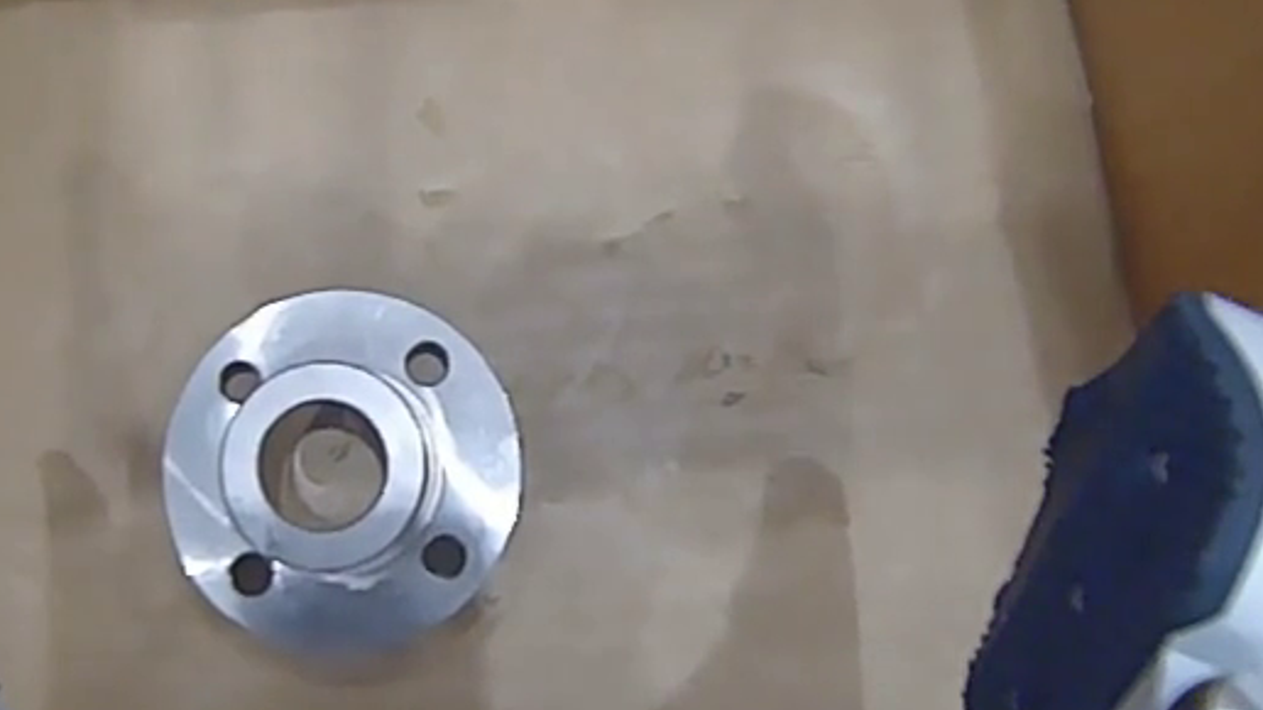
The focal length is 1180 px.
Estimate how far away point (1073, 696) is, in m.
0.084
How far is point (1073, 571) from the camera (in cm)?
9.1
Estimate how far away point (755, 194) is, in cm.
19.1
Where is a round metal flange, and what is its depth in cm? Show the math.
Location: (341, 451)
Opposite edges: (342, 290), (342, 652)
Size in the image = 652 − 290 = 362 px
True size ≈ 5.5 cm
Distance from the camera = focal length × true size ÷ size in the image = 1180 × 5.5 ÷ 362 = 17.9 cm
